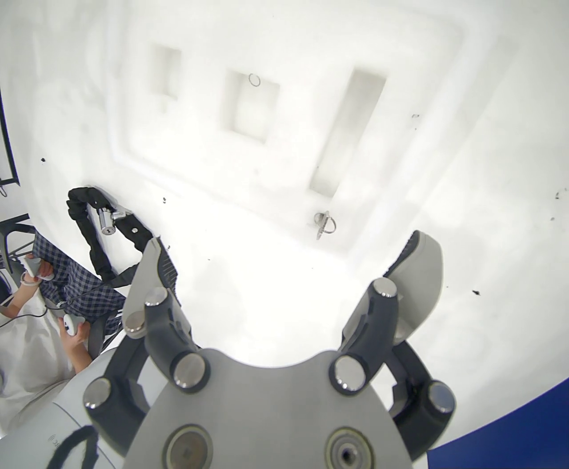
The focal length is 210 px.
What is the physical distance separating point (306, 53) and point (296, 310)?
0.284 meters

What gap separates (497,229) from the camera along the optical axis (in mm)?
169

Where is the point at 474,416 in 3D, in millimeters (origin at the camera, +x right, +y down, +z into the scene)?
(269, 262, 247)

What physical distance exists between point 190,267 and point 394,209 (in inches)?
11.86

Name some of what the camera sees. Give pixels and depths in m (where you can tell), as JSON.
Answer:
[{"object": "lock", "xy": [84, 227], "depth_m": 0.377}, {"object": "key", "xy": [323, 224], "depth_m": 0.198}, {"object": "keyhole", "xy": [106, 229], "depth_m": 0.312}, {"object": "thin ring", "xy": [254, 80]}]

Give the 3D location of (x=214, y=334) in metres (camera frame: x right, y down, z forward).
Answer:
(-0.119, 0.205, 0.390)

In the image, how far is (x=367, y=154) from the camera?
6.51 inches

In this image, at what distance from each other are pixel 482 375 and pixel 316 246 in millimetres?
260

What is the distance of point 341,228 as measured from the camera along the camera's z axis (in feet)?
0.636

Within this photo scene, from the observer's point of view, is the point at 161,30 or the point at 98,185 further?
the point at 98,185

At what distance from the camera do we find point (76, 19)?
23.4 cm

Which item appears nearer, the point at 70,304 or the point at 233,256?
the point at 233,256

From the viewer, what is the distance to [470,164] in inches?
6.26

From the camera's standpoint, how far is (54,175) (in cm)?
38.7

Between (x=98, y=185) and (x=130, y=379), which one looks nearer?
(x=130, y=379)

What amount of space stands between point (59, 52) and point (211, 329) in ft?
1.622

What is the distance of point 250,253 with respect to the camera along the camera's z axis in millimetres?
282

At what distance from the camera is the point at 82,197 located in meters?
0.335
